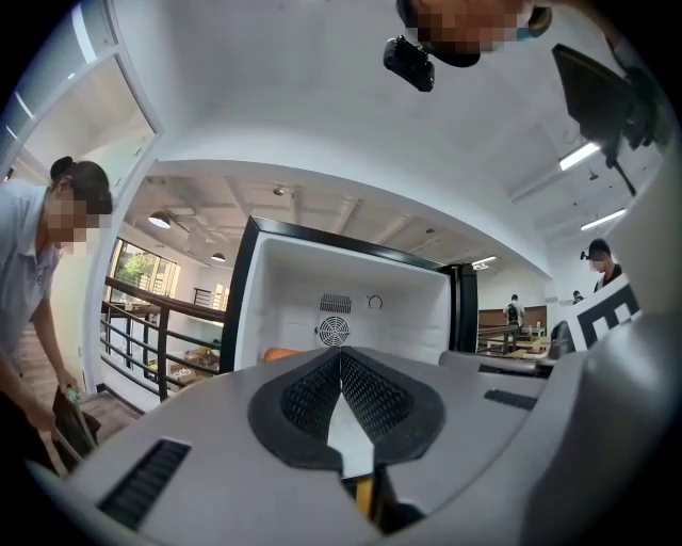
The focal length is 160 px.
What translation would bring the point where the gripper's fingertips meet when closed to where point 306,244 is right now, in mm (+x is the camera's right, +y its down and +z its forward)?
(-53, -88, 111)

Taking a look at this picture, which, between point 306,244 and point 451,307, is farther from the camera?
point 451,307

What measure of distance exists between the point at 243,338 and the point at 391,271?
0.837 feet

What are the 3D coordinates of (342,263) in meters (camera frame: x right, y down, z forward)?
(0.007, -0.010, 0.272)

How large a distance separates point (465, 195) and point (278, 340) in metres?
2.327

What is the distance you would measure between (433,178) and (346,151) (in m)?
0.969

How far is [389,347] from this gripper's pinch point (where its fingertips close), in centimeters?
38.0

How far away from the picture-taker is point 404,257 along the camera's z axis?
26.7cm

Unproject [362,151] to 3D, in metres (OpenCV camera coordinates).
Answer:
(0.227, -1.097, 1.298)

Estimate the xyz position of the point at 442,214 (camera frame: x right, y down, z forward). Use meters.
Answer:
(1.030, -0.543, 1.388)

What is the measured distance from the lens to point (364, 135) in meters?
1.371

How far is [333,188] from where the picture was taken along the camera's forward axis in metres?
1.272

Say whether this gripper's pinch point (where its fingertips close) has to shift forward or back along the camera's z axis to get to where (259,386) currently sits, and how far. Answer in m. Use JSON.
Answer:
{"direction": "back", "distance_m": 0.053}

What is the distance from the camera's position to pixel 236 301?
181mm

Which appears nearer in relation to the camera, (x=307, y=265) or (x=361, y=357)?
(x=361, y=357)

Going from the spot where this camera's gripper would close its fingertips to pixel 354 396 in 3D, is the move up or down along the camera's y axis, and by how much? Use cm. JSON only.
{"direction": "down", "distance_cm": 2.9}

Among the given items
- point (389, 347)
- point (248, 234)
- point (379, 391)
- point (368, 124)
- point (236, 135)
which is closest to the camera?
point (379, 391)

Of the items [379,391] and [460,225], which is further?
[460,225]

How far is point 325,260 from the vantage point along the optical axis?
266 millimetres

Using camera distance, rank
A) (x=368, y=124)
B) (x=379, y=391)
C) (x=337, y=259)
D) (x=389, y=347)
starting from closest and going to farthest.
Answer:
(x=379, y=391) < (x=337, y=259) < (x=389, y=347) < (x=368, y=124)

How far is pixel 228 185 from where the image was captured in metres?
2.752

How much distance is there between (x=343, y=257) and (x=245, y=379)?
0.206 meters

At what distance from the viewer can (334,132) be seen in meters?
1.288

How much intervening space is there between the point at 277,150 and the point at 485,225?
2390 mm

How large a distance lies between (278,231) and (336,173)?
3.909 ft

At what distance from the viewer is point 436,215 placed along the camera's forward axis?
55.82 inches

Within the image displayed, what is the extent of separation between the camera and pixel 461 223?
1.441m
